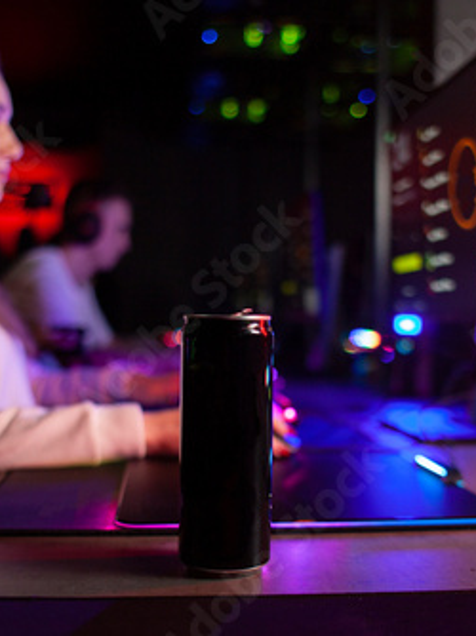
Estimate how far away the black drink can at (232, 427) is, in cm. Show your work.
Endpoints: (228, 315), (225, 573)
True span ≈ 18.1 cm
Span in the image = √((228 − 225)² + (573 − 315)²) = 258 px
Focal length ≈ 710 px
Distance = focal length × true span ÷ span in the image = 710 × 18.1 ÷ 258 = 49.8 cm
